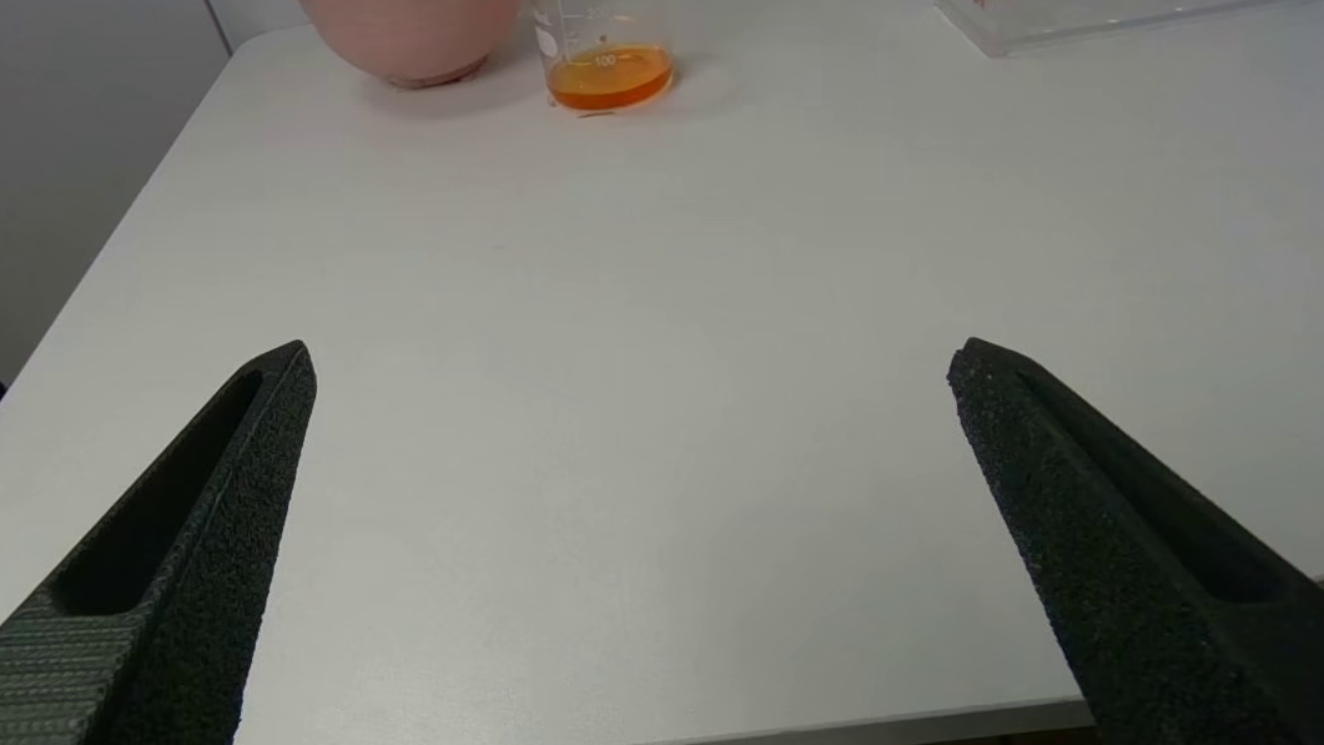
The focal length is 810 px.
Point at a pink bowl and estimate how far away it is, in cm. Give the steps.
Location: (418, 31)
Opposite edges: (308, 16), (515, 16)
Apparent size = 515 − 308 = 207 px
Real size ≈ 12.3 cm
Distance from the camera = focal length × real size ÷ apparent size = 810 × 12.3 ÷ 207 = 48.1 cm
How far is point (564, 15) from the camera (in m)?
0.433
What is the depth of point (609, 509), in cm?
26.2
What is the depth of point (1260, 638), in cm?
6.8
